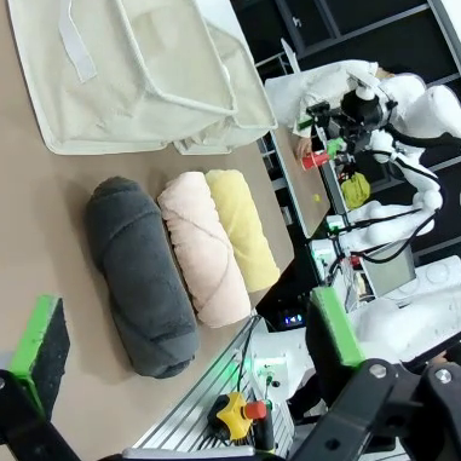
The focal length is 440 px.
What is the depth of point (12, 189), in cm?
38.2
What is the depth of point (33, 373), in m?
0.106
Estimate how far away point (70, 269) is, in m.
0.416
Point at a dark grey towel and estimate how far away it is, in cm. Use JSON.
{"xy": [139, 271], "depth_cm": 41.8}
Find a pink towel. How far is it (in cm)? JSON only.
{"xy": [203, 259], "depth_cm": 57.8}
